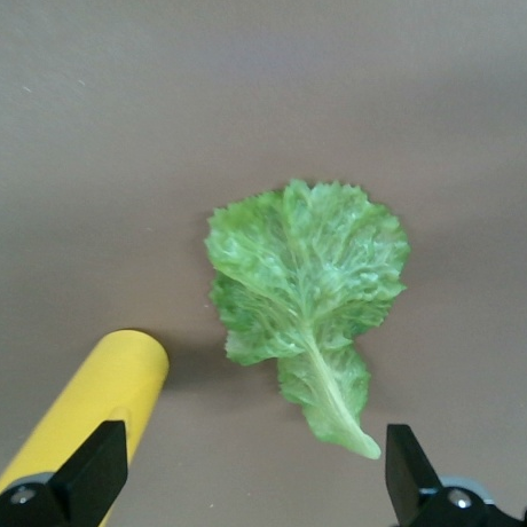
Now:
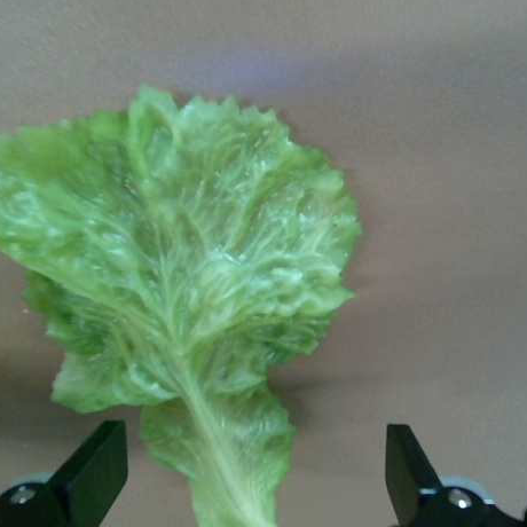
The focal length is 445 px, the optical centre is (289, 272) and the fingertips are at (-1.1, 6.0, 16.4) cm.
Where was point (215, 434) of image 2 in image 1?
[328, 374]
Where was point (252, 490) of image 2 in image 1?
[348, 410]
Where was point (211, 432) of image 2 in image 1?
[325, 372]
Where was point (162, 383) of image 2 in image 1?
[296, 343]
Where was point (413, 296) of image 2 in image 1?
[442, 287]
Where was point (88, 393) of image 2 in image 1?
[249, 353]
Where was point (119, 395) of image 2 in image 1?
[270, 352]
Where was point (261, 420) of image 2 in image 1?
[350, 368]
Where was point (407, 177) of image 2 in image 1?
[435, 217]
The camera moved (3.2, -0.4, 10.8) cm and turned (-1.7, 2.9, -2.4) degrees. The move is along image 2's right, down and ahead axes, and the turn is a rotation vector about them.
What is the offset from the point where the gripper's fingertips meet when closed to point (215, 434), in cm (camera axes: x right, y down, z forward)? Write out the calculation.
Same point in image 1: (328, 374)
Lens distortion: small
Corrected for the turn = (328, 374) rotated by (1.7, -2.9, 2.4) degrees = (301, 361)
Parallax in x = 301 - 215 = 86 px
Pixels from centre = 301 - 289 = 12 px
Depth = (focal length * move right - pixels from centre * move ahead) / parallax = (445 * 3.2 - 12 * 10.8) / 86 = (1424 - 129.6) / 86 = 1294.4 / 86 = 15.1 cm
Right of the camera = (x - centre x) * depth / focal length = (215 - 289) * 15.1 / 445 = -2.5 cm
Down from the camera = (y - centre y) * depth / focal length = (434 - 272) * 15.1 / 445 = 5.5 cm
Offset = (right, down, depth) - fingertips = (-2.5, 5.5, 15.1) - (-1.1, 6.0, 16.4) = (-1.4, -0.5, -1.3) cm
Would the fingertips close on that exact spot? yes
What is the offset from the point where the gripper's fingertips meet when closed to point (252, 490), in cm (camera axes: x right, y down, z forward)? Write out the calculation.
Same point in image 1: (348, 410)
Lens distortion: small
Corrected for the turn = (348, 410) rotated by (1.7, -2.9, 2.4) degrees = (319, 397)
Parallax in y = 397 - 490 = -93 px
Pixels from centre = 397 - 272 = 125 px
Depth = (focal length * move down - pixels from centre * move ahead) / parallax = (445 * (-0.4) - 125 * 10.8) / (-93) = (-178 - 1350) / (-93) = -1528 / (-93) = 16.4 cm
Right of the camera = (x - centre x) * depth / focal length = (252 - 289) * 16.4 / 445 = -1.4 cm
Down from the camera = (y - centre y) * depth / focal length = (490 - 272) * 16.4 / 445 = 8.0 cm
Offset = (right, down, depth) - fingertips = (-1.4, 8.0, 16.4) - (-1.1, 6.0, 16.4) = (-0.3, 2.0, 0.0) cm
Would the fingertips close on that exact spot? no
